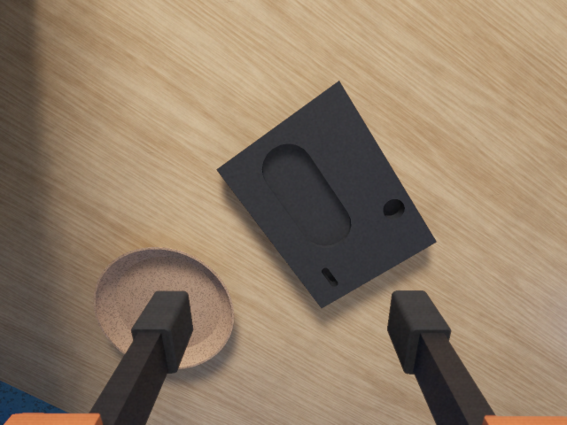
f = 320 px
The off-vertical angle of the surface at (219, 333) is 54°.
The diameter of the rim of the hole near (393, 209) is 23 millimeters.
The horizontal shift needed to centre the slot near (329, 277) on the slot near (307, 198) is 97 millimeters.
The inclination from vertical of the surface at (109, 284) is 53°.
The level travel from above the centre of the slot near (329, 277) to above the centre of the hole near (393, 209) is 104 millimeters.
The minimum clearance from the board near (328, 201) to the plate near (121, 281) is 75 millimeters.
